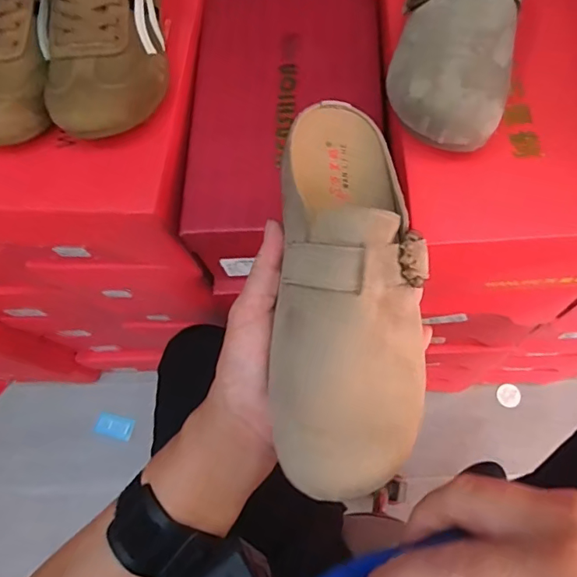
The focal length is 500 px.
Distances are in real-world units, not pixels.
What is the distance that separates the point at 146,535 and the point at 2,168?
13.45 inches

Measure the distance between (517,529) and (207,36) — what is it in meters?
0.491

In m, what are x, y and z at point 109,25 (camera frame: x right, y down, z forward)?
(-0.146, -0.218, 0.424)

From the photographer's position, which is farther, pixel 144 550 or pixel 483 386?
pixel 483 386

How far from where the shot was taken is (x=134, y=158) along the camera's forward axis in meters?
0.453

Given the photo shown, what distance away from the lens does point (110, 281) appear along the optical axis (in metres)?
0.602

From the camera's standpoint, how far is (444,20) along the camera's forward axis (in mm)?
342

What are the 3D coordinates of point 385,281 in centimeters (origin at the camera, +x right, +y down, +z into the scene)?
(5.0, -0.4, 24.7)

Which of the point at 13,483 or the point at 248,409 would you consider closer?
the point at 248,409

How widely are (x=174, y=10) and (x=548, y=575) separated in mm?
546

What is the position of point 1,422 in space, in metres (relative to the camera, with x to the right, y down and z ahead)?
(-0.573, 0.270, 1.070)

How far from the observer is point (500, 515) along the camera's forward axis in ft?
0.685

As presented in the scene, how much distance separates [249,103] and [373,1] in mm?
170

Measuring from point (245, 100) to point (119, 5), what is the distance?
0.408ft

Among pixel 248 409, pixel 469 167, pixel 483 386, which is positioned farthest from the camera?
pixel 483 386

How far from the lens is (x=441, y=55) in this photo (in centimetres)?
33.8

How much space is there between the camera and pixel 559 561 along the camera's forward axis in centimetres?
17.6

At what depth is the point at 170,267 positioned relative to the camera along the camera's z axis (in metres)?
0.543

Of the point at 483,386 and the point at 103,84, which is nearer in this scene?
the point at 103,84

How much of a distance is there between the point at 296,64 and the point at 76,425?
3.034 ft

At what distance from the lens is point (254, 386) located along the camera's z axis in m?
0.283

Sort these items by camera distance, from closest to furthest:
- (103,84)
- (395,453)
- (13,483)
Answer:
(395,453) → (103,84) → (13,483)

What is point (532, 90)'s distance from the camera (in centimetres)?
38.6
